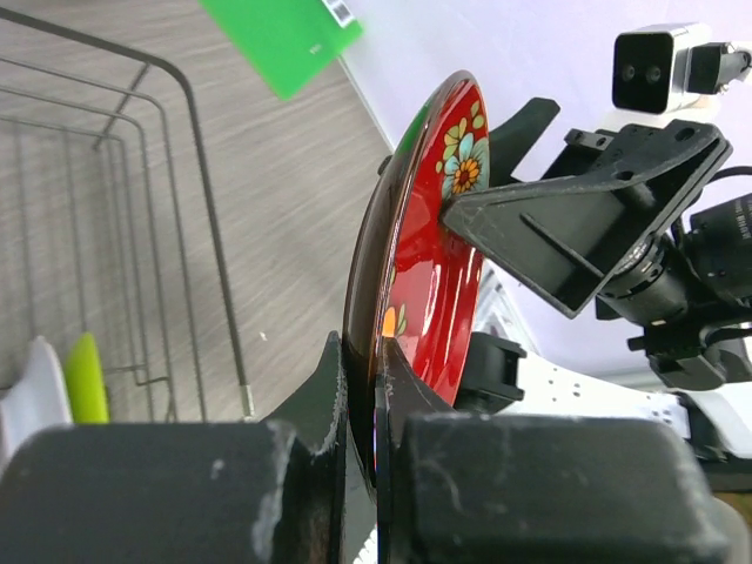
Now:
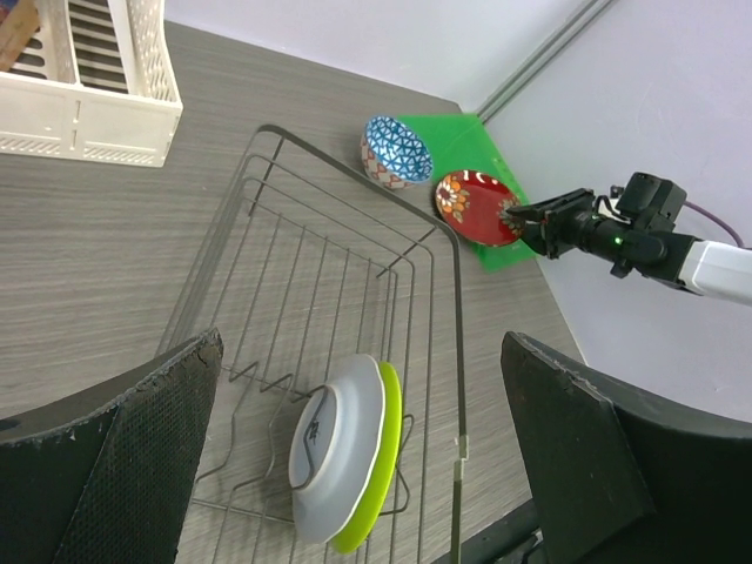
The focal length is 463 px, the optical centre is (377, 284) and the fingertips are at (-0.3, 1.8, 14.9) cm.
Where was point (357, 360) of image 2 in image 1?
[33, 354]
